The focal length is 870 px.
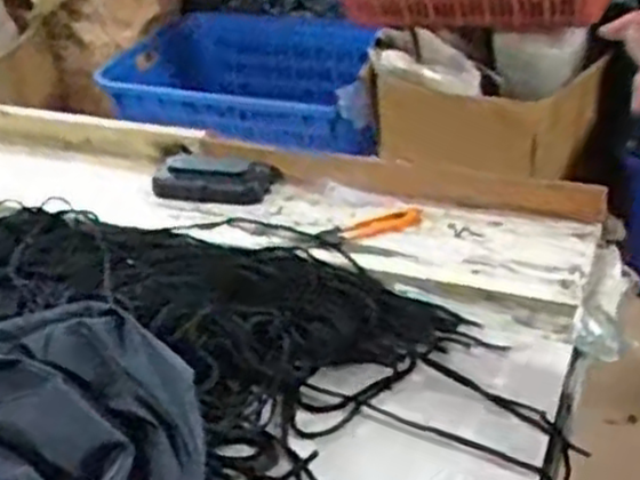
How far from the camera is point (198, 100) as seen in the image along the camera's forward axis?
1.788 meters

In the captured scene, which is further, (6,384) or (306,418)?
(306,418)

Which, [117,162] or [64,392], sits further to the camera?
[117,162]

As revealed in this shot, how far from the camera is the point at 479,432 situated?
1.815 feet

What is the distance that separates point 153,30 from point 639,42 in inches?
67.02

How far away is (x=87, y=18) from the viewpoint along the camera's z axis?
6.671 feet

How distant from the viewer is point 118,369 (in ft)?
1.640

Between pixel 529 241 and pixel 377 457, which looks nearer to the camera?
pixel 377 457

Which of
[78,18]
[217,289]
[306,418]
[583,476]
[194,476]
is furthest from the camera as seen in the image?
[78,18]

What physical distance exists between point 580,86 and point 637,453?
0.639 m

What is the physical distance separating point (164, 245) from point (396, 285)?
0.195 m

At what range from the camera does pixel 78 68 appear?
2.142 meters

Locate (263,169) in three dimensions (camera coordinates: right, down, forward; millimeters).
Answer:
(-51, -64, 786)

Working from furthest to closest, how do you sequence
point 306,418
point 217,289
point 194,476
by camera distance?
point 217,289 → point 306,418 → point 194,476

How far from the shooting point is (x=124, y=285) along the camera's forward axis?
64.2cm

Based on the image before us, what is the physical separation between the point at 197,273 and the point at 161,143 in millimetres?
224

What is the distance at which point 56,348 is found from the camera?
0.513 meters

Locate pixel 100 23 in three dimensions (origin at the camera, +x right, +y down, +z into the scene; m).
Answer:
(-0.517, -0.509, 2.039)

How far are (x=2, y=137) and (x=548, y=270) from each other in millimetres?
583

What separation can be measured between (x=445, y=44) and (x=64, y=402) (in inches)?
51.44

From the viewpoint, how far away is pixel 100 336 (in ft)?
1.659

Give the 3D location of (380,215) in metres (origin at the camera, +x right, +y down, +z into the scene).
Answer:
(0.050, -0.021, 0.728)

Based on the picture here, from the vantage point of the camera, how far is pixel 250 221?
75.0 centimetres
